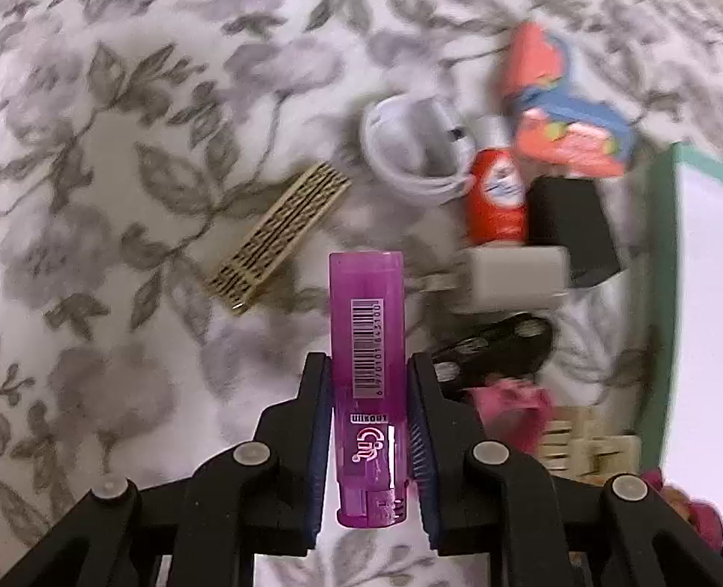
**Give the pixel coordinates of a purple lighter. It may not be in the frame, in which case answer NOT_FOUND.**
(367, 364)

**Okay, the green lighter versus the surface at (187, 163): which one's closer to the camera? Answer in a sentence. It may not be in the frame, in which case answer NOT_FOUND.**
NOT_FOUND

